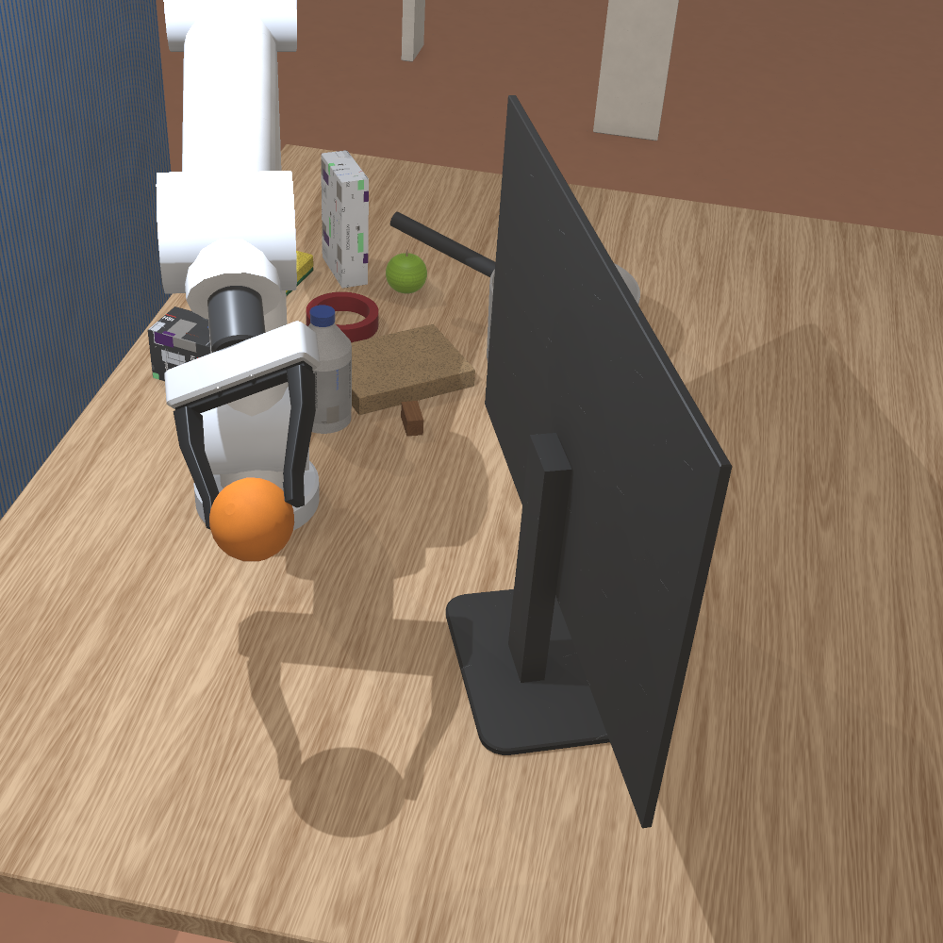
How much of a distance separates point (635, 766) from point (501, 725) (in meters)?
0.244

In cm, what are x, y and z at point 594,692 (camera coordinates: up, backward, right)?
(-19.5, -117.2, 10.8)

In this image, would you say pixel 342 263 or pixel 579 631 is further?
pixel 342 263

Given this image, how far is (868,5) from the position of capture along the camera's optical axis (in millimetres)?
5486

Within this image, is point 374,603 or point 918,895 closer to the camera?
point 918,895

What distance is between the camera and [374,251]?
204.4 cm

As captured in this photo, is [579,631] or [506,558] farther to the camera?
[506,558]

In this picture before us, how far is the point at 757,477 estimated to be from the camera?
5.402ft

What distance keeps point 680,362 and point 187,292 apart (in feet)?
2.838

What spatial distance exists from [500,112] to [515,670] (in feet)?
10.990

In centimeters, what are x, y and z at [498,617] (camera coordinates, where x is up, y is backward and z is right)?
(-15.5, -141.2, 2.9)

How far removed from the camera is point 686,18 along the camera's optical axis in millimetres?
5233

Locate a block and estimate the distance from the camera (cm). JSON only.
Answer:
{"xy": [412, 418], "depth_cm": 166.4}

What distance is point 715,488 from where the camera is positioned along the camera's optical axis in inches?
33.63

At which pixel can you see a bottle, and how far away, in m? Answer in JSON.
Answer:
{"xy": [331, 372], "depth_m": 1.614}

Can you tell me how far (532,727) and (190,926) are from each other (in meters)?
0.366

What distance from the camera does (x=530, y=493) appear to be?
123.2 cm

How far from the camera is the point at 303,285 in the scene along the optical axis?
1951 mm

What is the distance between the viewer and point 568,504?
1.206 metres
